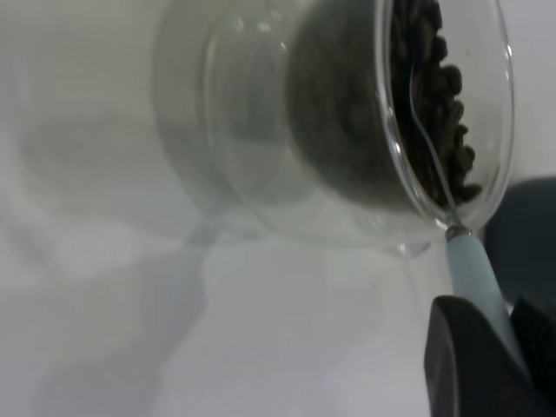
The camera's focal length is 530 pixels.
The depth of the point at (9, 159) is 154 millimeters.
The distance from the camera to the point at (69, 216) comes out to 166 millimeters.
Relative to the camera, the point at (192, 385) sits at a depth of 198 millimeters.
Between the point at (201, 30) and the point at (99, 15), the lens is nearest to the point at (99, 15).
